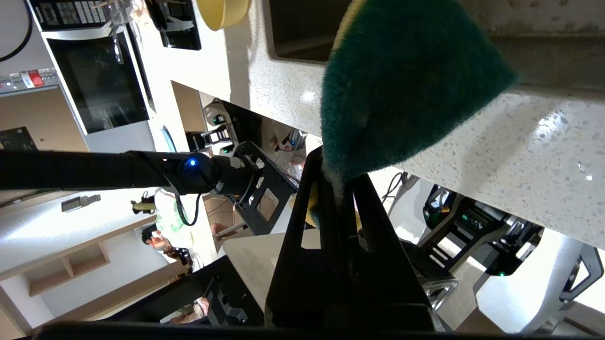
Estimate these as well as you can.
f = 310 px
distance camera pixel (165, 65)

99.6 centimetres

Estimate the distance from the camera to pixel (160, 23).

87.5 centimetres

i need the depth for pixel (449, 167)

28.7 centimetres

